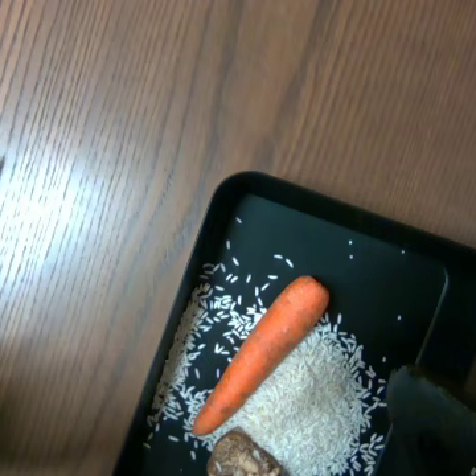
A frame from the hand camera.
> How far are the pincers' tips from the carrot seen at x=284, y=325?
Distance from the claw tips to the carrot seen at x=284, y=325 is estimated at 20 cm.
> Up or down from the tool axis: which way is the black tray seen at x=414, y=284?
To aim directly at the black tray seen at x=414, y=284, the end effector must shift, in its own frame, down.
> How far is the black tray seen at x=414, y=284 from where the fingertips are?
Distance from the fingertips to the black tray seen at x=414, y=284: 26 cm.
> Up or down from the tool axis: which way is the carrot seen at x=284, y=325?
To aim directly at the carrot seen at x=284, y=325, the end effector must shift, in its own frame, down.
